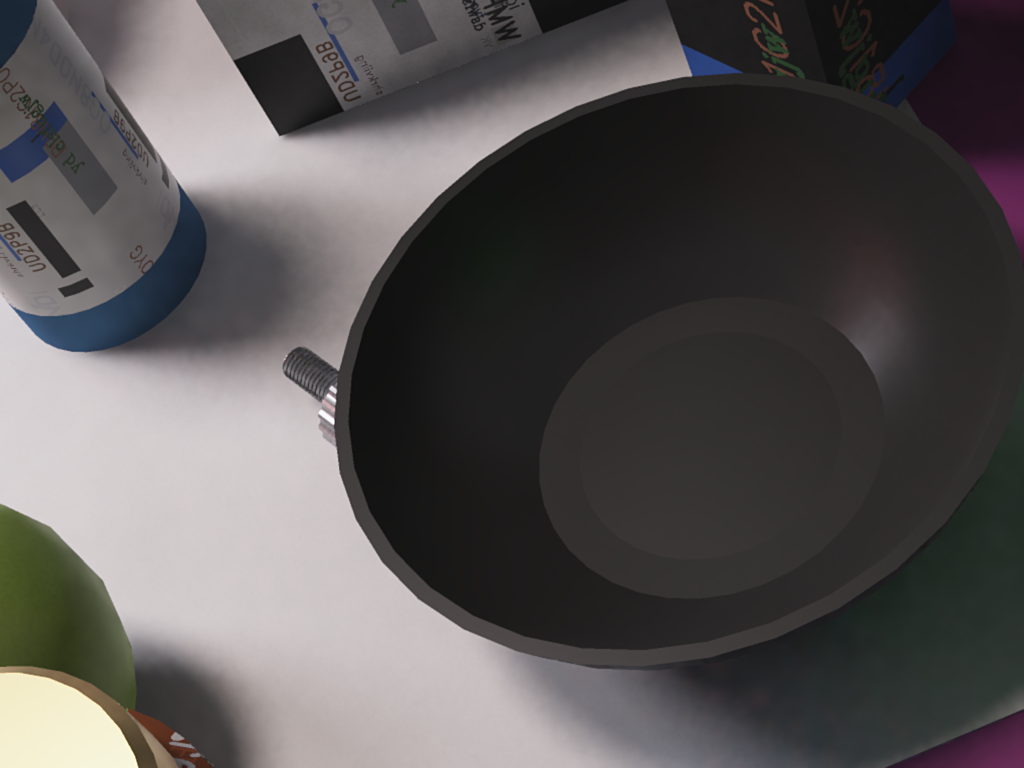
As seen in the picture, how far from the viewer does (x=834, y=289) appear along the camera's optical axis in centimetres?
41.0

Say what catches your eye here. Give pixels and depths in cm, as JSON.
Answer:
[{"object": "bowl", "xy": [682, 371], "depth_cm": 41.6}]

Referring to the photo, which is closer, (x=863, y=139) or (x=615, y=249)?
(x=863, y=139)

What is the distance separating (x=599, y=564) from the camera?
0.396 metres

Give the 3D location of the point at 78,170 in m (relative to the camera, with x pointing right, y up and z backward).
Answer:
(-0.094, 0.046, -0.437)

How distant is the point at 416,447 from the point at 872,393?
0.297ft

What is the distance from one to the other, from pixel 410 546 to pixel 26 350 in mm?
149

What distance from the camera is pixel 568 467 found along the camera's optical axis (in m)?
0.411

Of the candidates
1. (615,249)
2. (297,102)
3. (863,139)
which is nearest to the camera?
(863,139)

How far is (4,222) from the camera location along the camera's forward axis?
0.438 meters

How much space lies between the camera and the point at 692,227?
423 millimetres

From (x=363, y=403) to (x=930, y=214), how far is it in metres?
0.115

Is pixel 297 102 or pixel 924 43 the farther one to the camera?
pixel 297 102

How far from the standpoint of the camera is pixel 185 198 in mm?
480

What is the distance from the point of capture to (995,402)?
351 millimetres

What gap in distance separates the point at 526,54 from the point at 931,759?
0.679 ft

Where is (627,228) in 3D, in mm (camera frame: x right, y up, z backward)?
(24, 33, -425)

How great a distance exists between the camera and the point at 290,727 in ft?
1.319
